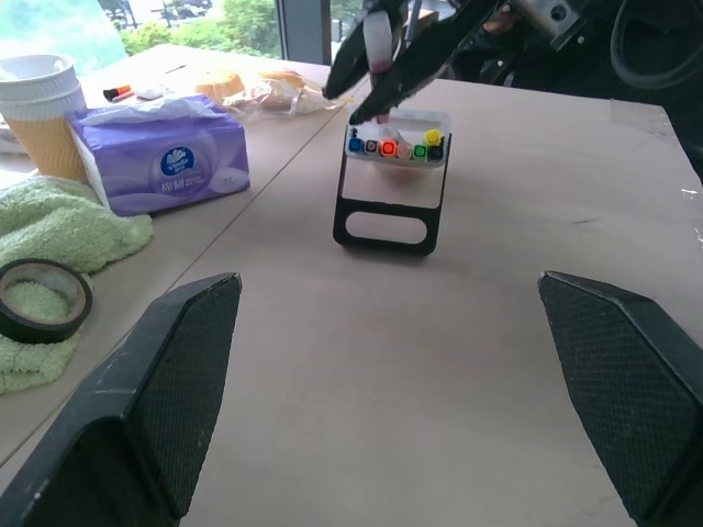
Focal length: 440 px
How distant is the purple tissue pack @ (x=165, y=153) from pixel (x=634, y=304)? Measure in centimeters.

About 32.4 cm

Which one is more distant from the lens: the purple tissue pack @ (x=165, y=153) or pixel (x=634, y=304)?

The purple tissue pack @ (x=165, y=153)

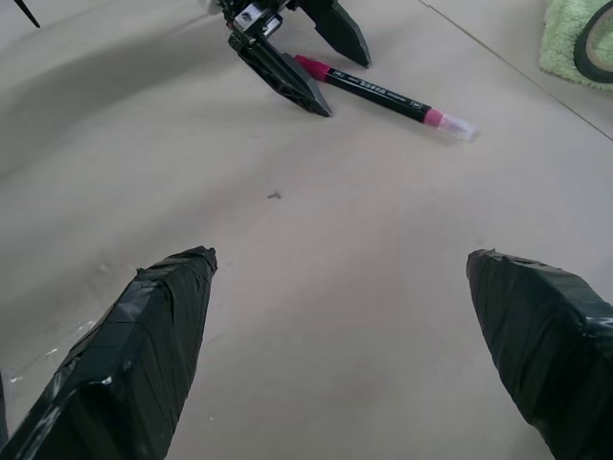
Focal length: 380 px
How distant is pixel (x=169, y=102) from pixel (x=510, y=22)? Measure in centimeters.

About 27.7 cm

Which one is more distant from the lens: pixel (x=176, y=374) or pixel (x=196, y=229)?

Pixel (x=196, y=229)

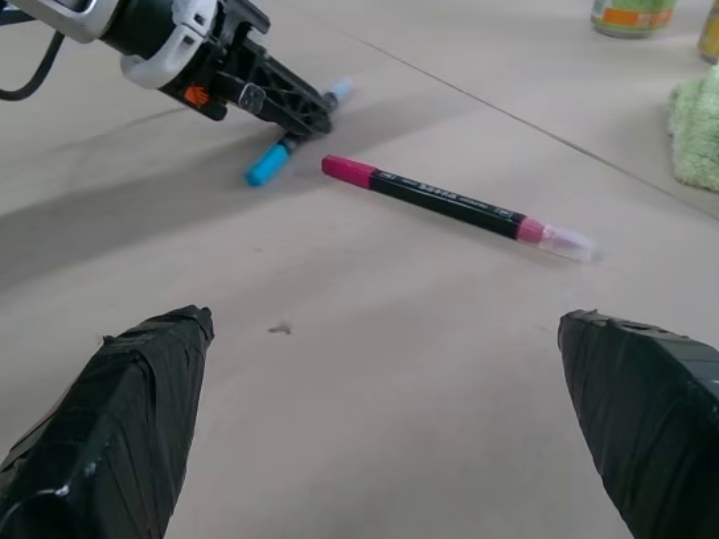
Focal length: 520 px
How distant is pixel (x=493, y=386) from the pink-ended pen @ (x=443, y=202)? Measure in centimeters.

About 10.6 cm

Which one is more distant from the lens: pixel (x=113, y=295) or the pink-ended pen @ (x=443, y=202)?

The pink-ended pen @ (x=443, y=202)

